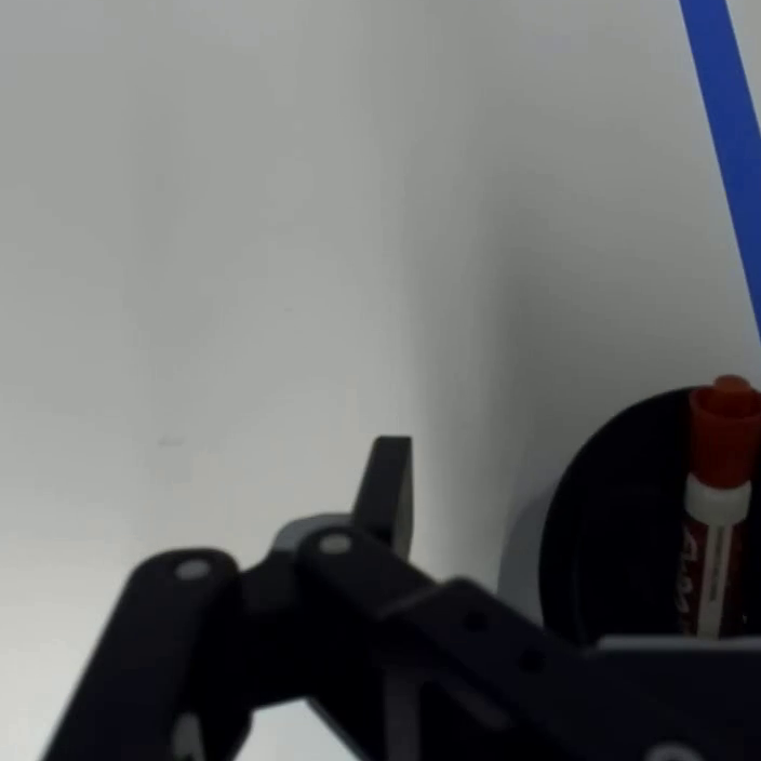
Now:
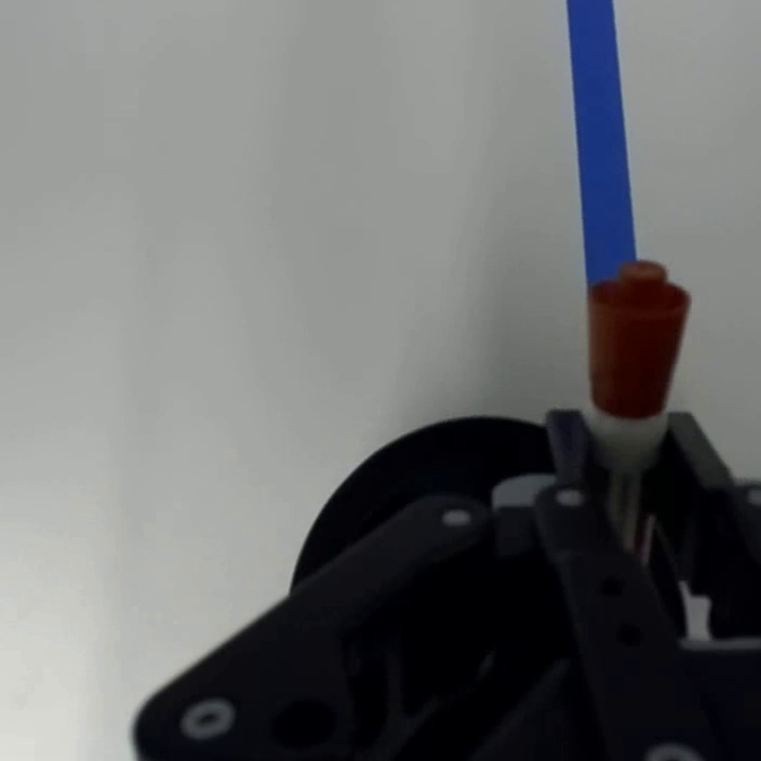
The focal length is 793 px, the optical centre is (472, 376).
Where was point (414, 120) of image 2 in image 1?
[554, 144]
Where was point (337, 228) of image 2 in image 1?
[500, 260]
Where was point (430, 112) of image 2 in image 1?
[569, 134]
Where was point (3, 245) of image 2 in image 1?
[194, 318]
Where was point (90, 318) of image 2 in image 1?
[284, 378]
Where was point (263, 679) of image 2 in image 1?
on the gripper
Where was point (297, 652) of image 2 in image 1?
on the gripper
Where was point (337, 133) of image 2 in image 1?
[484, 166]
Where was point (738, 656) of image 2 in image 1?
on the gripper
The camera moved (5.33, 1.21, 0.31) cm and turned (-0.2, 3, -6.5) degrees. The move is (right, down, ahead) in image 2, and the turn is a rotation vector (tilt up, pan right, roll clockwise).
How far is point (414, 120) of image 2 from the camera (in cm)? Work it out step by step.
Match in image 1: (554, 144)
Lens distortion: small
Without the rotation = (554, 144) rotated by (0.2, -3, 6.5) degrees = (538, 151)
Disparity in x = 538 - 414 = 124 px
Pixels from centre = 538 - 472 = 66 px
Depth = (focal length * move right - pixels from centre * move ahead) / disparity = (793 * 5.33 - 66 * 0.31) / 124 = (4226.69 - 20.46) / 124 = 4206.23 / 124 = 33.9 cm
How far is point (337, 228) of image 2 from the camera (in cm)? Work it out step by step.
Match in image 1: (500, 260)
Lens distortion: small
Without the rotation = (500, 260) rotated by (0.2, -3, 6.5) degrees = (472, 259)
Disparity in x = 472 - 337 = 135 px
Pixels from centre = 472 - 472 = 0 px
Depth = (focal length * move right - pixels from centre * move ahead) / disparity = (793 * 5.33 - 0 * 0.31) / 135 = (4226.69 - 0) / 135 = 4226.69 / 135 = 31.3 cm
